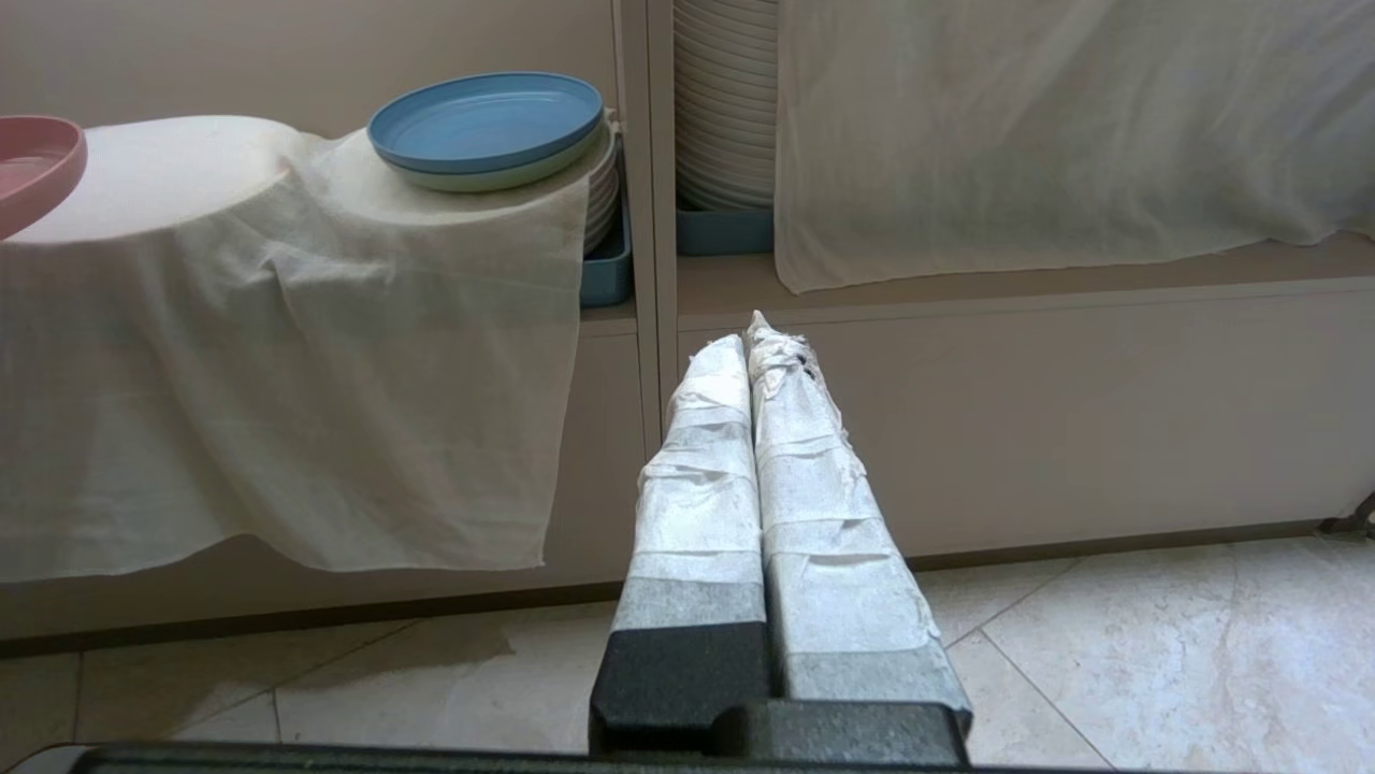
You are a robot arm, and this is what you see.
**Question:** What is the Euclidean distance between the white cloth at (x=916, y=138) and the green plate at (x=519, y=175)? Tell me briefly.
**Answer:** Roughly 31.3 centimeters.

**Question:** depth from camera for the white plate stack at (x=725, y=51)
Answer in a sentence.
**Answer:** The depth is 52.2 centimeters.

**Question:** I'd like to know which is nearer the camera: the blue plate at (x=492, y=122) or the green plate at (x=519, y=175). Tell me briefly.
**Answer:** Looks like the green plate.

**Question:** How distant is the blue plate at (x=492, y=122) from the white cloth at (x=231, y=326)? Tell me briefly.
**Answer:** About 27.0 centimeters, straight-line.

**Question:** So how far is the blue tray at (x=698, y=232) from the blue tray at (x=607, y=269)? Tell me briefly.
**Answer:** 10.4 centimeters or so.

